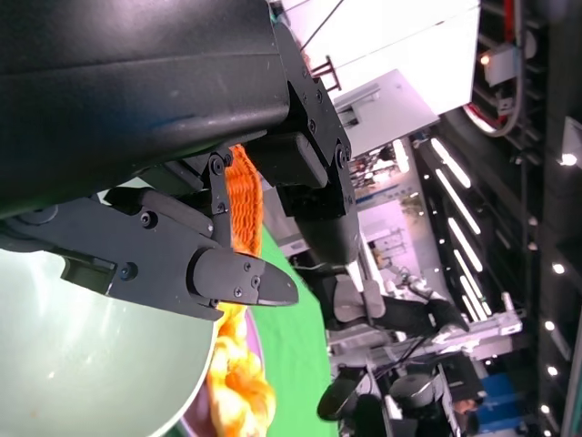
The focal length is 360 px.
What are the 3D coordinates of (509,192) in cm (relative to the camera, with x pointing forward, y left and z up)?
(461.6, -278.0, 34.9)

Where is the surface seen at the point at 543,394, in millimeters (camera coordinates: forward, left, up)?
(5079, -3561, -2540)

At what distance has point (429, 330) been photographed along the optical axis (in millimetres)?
2128

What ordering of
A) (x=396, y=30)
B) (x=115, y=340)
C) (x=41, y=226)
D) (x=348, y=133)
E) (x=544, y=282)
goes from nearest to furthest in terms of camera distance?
1. (x=41, y=226)
2. (x=115, y=340)
3. (x=348, y=133)
4. (x=396, y=30)
5. (x=544, y=282)

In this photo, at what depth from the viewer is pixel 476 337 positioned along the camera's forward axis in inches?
92.37

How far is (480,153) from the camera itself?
15.848 ft

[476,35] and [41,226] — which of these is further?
[476,35]

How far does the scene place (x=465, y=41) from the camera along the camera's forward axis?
2.00 metres

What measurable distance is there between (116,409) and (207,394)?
5.92 inches

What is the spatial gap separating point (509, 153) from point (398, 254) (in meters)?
2.07

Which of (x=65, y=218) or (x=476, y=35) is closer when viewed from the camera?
(x=65, y=218)

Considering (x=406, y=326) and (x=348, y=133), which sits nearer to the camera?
(x=348, y=133)

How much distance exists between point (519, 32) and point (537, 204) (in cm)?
208.5

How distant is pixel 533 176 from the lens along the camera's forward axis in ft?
13.97

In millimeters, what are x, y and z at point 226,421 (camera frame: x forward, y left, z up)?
(309, 62, -178)

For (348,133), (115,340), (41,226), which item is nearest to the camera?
(41,226)

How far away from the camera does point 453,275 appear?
5.35 meters

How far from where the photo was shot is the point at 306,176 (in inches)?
4.73

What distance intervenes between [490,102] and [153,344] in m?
4.96

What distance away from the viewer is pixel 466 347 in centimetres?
254.8

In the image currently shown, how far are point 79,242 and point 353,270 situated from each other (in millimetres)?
1463

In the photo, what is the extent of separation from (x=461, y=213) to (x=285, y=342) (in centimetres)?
519.7

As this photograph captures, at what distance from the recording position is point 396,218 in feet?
17.89
